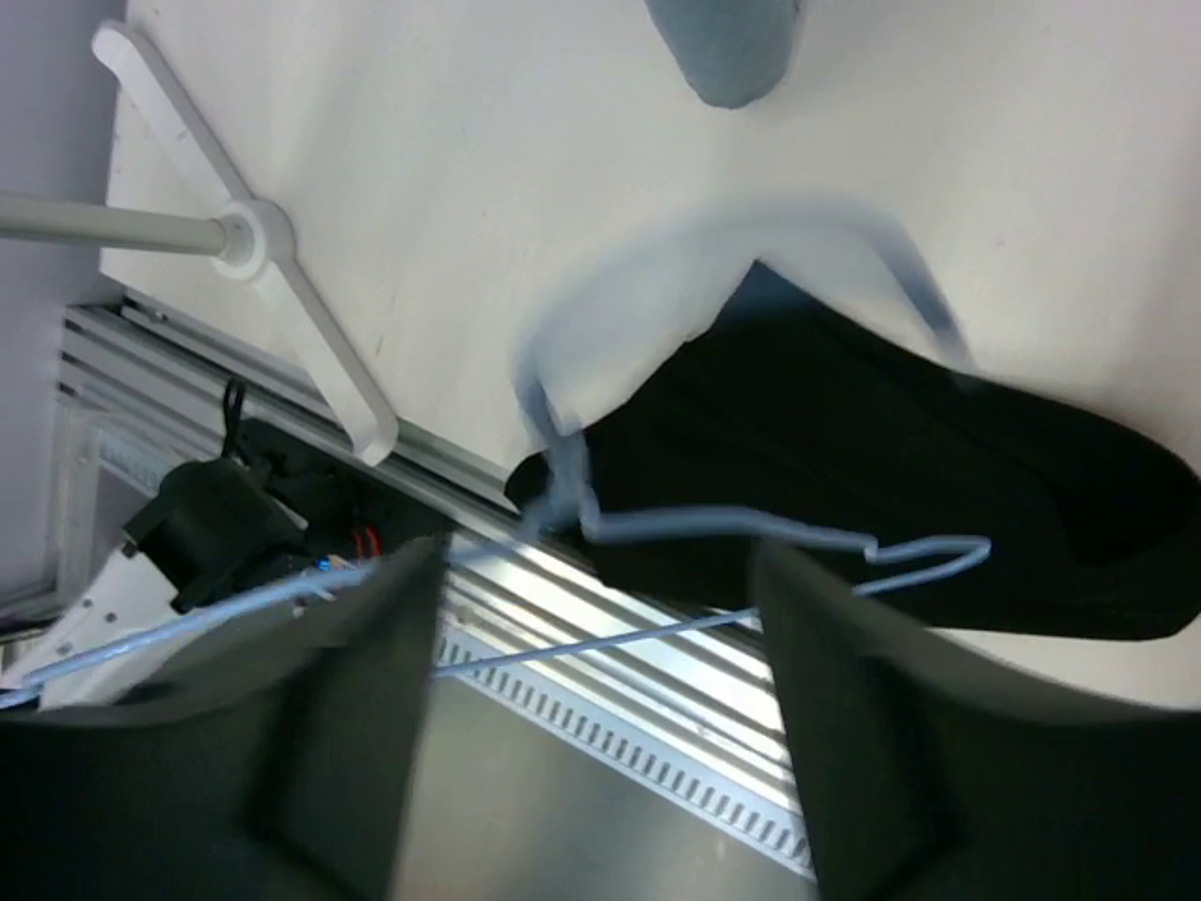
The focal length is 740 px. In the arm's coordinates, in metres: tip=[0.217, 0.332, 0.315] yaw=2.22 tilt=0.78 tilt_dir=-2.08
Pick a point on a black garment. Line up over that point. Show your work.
Black garment: pixel (790, 413)
Going straight down, the gripper lands at: (798, 411)
Offset right in the picture: about -0.003 m
Offset up in the picture: about -0.001 m
Picture right, in the arm's axes = (cos(yaw), sin(yaw)) = (cos(2.22), sin(2.22)) = (-0.605, 0.797)
Picture up, in the arm's axes = (-sin(yaw), cos(yaw)) = (-0.797, -0.605)
Move = offset right * picture right + offset up * picture up = -0.003 * (-0.605, 0.797) + (-0.001) * (-0.797, -0.605) = (0.003, -0.002) m
Goal = tip + move = (0.217, 0.332) + (0.003, -0.002) = (0.220, 0.330) m
Distance to move = sqrt(0.003^2 + (-0.002)^2) = 0.004 m
Lined up before moving (within 0.02 m)? 0.004 < 0.02, so yes
